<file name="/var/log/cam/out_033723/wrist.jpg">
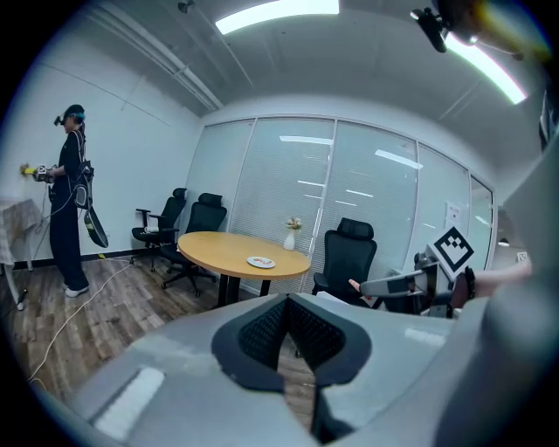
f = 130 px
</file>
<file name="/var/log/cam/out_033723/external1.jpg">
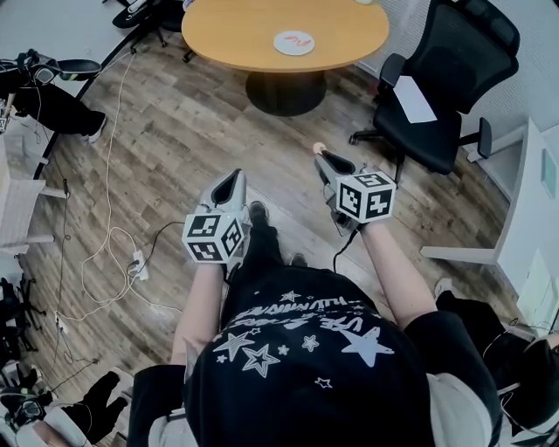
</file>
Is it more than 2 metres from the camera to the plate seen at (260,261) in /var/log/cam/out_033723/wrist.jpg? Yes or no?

no

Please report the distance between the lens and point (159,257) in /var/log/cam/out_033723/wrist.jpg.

about 1.59 metres

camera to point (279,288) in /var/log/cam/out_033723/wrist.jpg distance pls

about 1.45 metres

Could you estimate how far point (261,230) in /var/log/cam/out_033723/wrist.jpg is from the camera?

about 1.53 metres

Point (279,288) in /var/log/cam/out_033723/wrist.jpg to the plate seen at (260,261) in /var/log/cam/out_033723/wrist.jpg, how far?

about 0.92 metres

